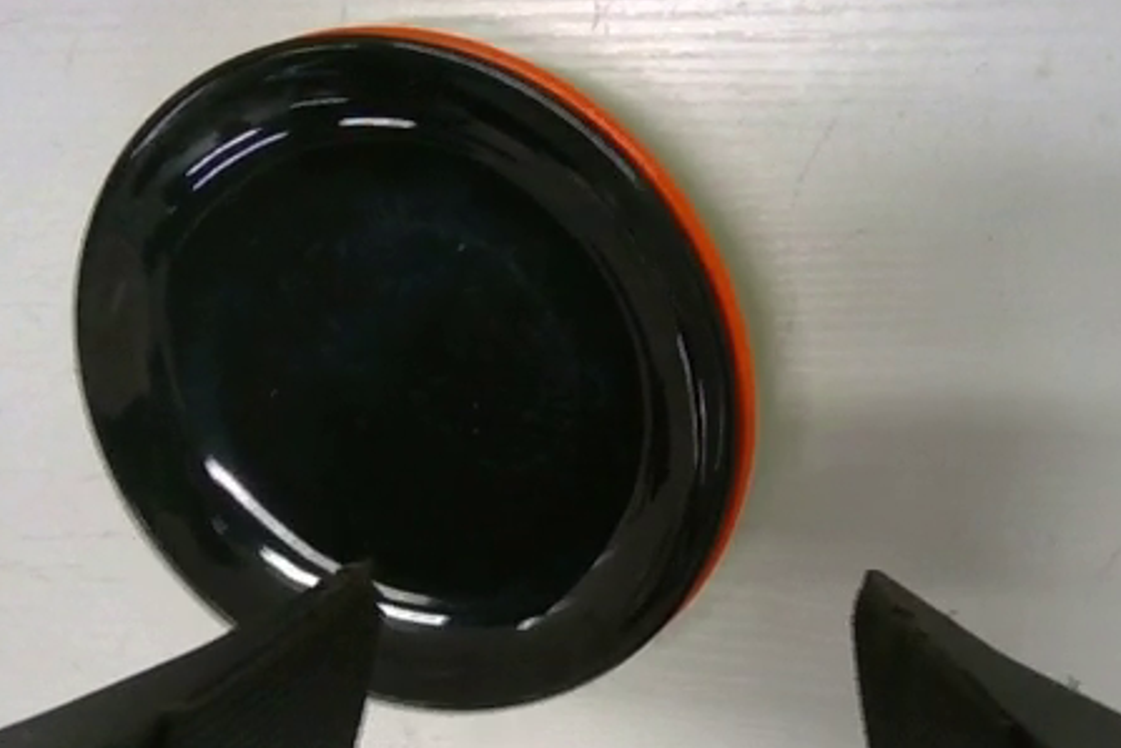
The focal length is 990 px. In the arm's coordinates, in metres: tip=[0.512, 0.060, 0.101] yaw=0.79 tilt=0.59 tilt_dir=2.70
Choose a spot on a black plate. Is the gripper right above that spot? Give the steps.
Black plate: pixel (407, 320)
Where the gripper would land: (687, 473)
Offset right in the picture ≈ -0.064 m
Offset up in the picture ≈ 0.029 m
Picture right, in the arm's axes = (cos(yaw), sin(yaw)) = (cos(0.79), sin(0.79)) = (0.704, 0.710)
Picture up, in the arm's axes = (-sin(yaw), cos(yaw)) = (-0.710, 0.704)
Move = offset right · picture right + offset up · picture up = -0.064 · (0.704, 0.710) + 0.029 · (-0.710, 0.704) = (-0.066, -0.025) m
Goal = tip + move = (0.512, 0.060) + (-0.066, -0.025) = (0.446, 0.035) m
Length of the move = √((-0.066)² + (-0.025)²) = 0.071 m
Lined up (within 0.02 m)? 0.071 ≥ 0.02, so no
